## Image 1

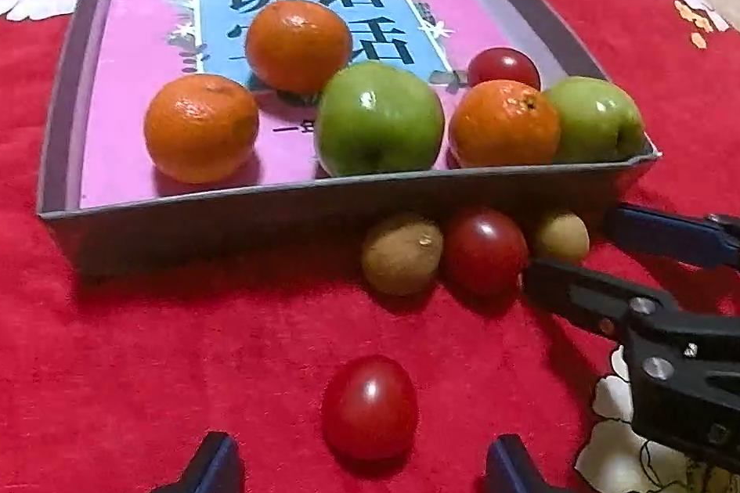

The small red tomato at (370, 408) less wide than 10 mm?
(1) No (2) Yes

(1) No

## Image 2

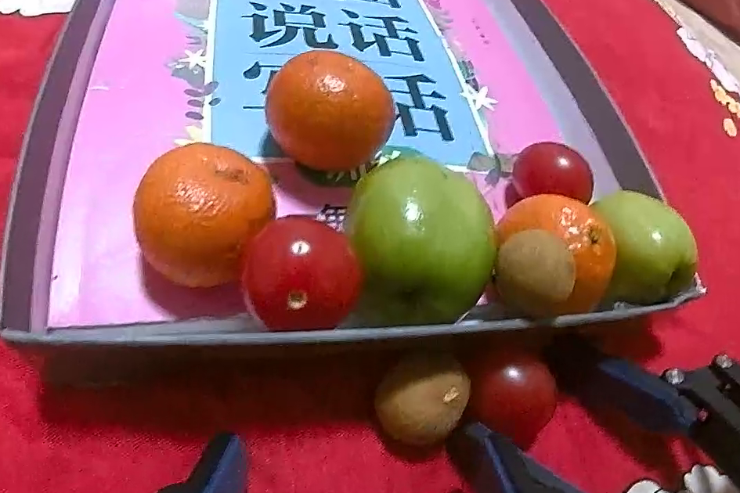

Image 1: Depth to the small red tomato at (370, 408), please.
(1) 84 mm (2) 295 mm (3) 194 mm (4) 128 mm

(4) 128 mm

